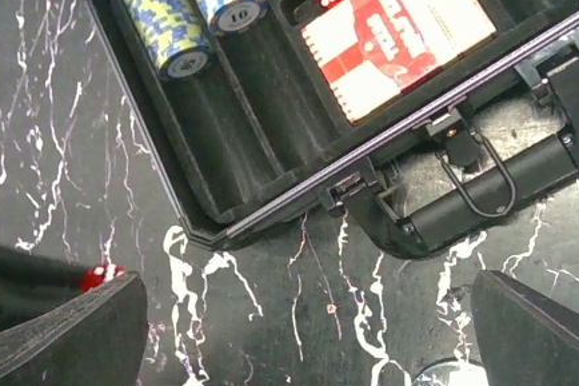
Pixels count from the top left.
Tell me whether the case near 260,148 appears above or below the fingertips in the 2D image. Above.
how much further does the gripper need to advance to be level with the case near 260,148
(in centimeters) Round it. 18 centimeters.
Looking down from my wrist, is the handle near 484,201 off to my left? No.
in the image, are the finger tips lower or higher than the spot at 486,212 Lower.
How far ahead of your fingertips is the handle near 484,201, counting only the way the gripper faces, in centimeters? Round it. 12 centimeters.
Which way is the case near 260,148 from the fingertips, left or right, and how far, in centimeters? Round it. 3 centimeters to the left.
